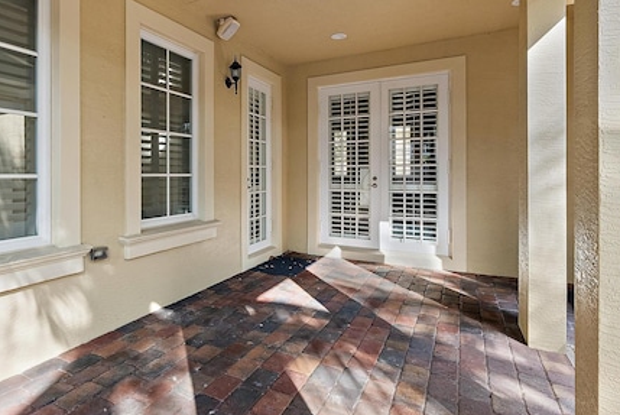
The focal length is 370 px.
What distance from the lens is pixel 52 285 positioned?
216 centimetres

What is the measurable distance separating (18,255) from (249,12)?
2906mm

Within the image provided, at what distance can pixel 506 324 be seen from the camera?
3.18 meters

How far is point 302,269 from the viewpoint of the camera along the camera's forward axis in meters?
4.58

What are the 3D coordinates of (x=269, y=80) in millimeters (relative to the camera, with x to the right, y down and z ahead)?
(-570, -1714, 4824)

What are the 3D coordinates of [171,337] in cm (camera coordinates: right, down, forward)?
(-100, 92, 256)

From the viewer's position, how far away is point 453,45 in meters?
4.56

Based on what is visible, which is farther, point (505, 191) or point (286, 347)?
point (505, 191)

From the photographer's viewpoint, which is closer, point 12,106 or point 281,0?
point 12,106

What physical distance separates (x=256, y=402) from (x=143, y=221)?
178 centimetres

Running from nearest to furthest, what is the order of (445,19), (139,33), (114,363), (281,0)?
(114,363), (139,33), (281,0), (445,19)

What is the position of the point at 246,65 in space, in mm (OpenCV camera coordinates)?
(-779, -1697, 4239)

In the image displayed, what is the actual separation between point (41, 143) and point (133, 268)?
3.77 ft

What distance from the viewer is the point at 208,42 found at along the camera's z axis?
11.6ft

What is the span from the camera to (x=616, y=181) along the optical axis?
142 centimetres

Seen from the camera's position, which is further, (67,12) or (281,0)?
(281,0)

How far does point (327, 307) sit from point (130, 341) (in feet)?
5.35

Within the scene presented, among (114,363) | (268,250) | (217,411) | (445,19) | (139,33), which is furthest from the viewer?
(268,250)

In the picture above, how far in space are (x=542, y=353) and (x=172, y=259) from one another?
277cm

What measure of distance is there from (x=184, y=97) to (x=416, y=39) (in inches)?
112

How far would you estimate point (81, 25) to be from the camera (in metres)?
2.26

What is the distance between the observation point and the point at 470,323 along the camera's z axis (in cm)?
317

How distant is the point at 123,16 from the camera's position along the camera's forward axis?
2564 mm
